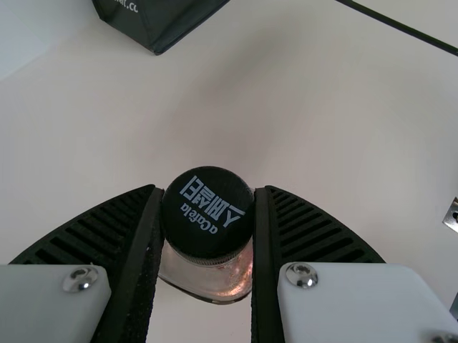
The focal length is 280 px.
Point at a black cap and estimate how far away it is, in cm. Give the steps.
Pixel: (207, 211)
Opposite edges: (207, 166), (207, 264)
Span in pixels = 264 − 166 = 98 px
Real span ≈ 4.1 cm
Depth = focal length × real span ÷ span in pixels = 280 × 4.1 ÷ 98 = 11.7 cm
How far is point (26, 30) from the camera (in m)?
0.377
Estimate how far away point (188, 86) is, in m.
0.387
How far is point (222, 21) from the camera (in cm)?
44.1
